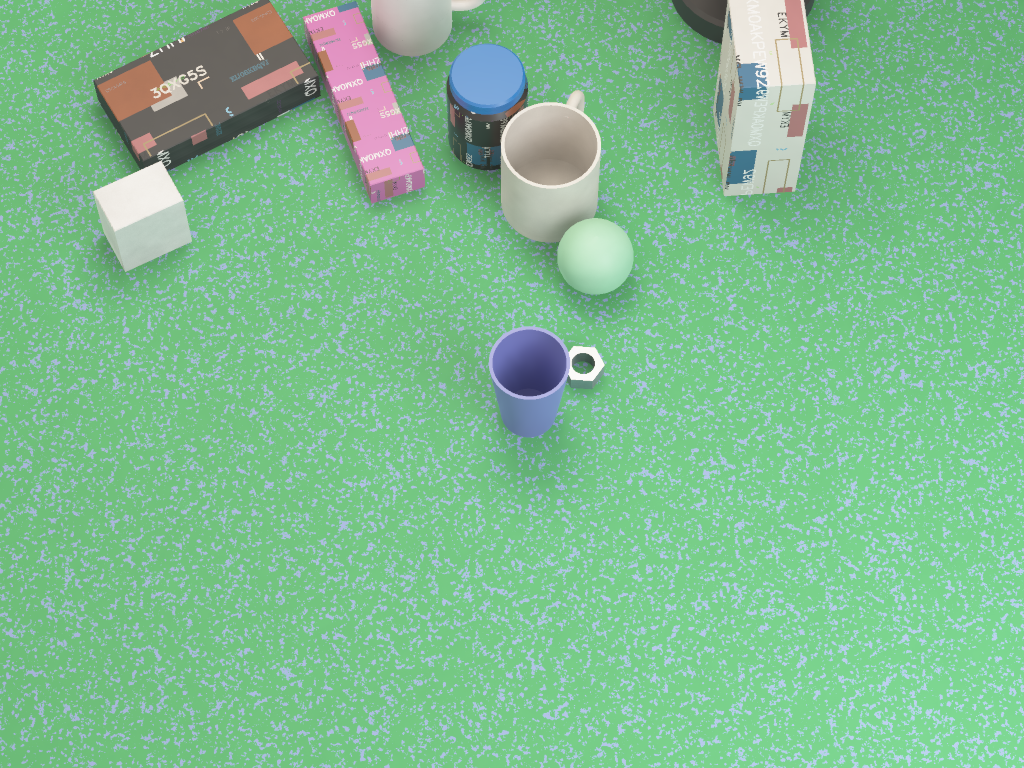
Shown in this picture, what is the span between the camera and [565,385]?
2.333 m

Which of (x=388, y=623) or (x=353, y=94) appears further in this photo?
(x=353, y=94)

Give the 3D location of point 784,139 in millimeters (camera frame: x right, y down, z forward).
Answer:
(236, -211, 2333)

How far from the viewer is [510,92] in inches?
91.88

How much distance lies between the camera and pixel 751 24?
7.476ft

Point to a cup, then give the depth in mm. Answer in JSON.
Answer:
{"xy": [529, 378], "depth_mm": 2313}

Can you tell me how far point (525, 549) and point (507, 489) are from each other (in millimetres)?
57

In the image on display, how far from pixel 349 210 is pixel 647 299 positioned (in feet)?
0.914

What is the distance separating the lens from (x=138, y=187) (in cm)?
233.1

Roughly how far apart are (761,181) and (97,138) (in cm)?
59.9

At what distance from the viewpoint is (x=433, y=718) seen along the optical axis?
2.202 metres

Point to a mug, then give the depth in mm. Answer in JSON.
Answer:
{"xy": [550, 169], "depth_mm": 2422}

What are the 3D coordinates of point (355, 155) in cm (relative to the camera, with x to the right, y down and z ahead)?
(-14.0, -20.4, 241.1)

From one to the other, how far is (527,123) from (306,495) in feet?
1.249

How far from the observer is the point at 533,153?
2.413 meters

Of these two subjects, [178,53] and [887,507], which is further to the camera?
[178,53]

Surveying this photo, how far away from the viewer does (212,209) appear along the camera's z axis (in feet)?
7.900

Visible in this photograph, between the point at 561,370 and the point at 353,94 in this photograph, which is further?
the point at 353,94

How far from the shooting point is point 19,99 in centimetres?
245.7
